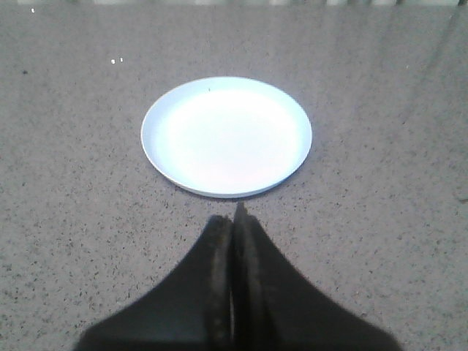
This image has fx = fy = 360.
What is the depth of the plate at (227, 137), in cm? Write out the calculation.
Physical span: about 18.2 cm
Edge pixels: (141, 137), (311, 137)
Span in pixels = 311 - 141 = 170 px
Depth = focal length * physical span / span in pixels = 360 * 18.2 / 170 = 38.5 cm
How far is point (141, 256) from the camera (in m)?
0.310
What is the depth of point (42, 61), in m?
0.510
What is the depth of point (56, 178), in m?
0.365
